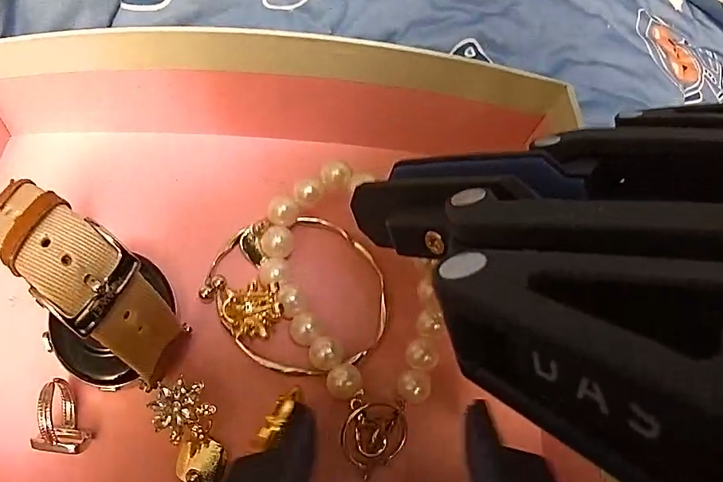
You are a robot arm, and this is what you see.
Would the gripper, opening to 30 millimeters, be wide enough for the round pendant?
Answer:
yes
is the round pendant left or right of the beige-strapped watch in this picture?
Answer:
right
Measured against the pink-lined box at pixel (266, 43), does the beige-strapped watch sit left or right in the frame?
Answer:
left
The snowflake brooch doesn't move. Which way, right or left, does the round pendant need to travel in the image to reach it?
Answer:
left
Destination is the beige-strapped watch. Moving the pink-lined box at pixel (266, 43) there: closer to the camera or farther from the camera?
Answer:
closer
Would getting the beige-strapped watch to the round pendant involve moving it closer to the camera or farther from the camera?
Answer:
farther
